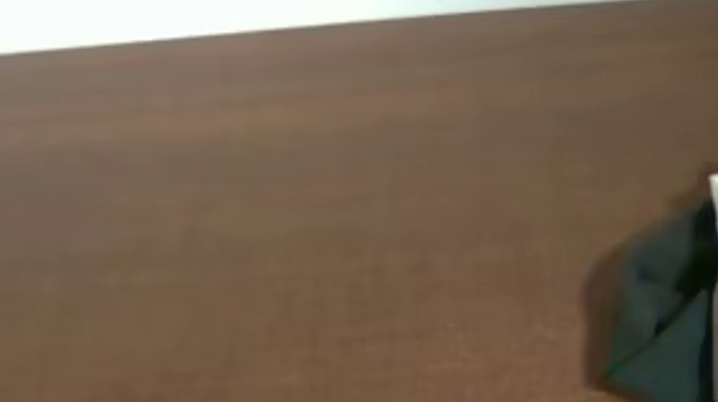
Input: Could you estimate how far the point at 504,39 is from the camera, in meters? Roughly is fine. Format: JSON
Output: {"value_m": 0.58}
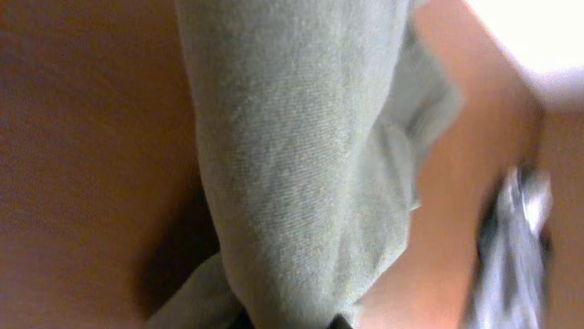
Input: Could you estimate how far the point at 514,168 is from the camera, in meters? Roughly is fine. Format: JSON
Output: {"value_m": 0.67}
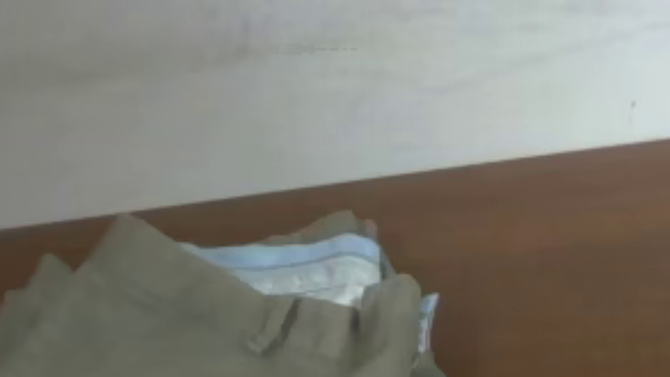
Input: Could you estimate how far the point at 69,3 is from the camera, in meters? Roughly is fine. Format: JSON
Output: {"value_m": 0.62}
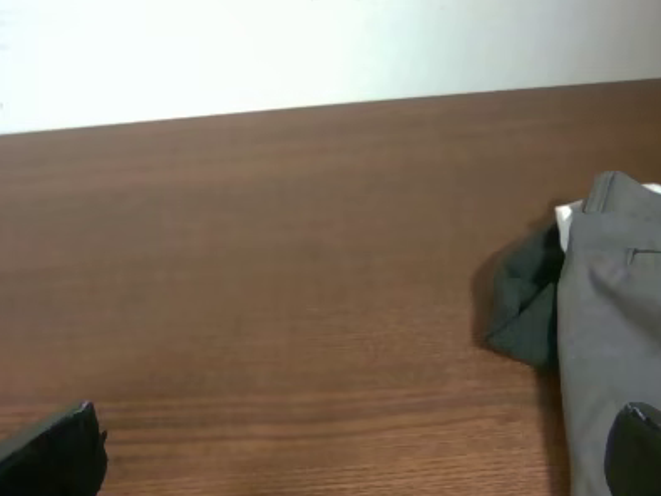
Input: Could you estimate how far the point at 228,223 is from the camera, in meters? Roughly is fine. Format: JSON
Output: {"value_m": 0.44}
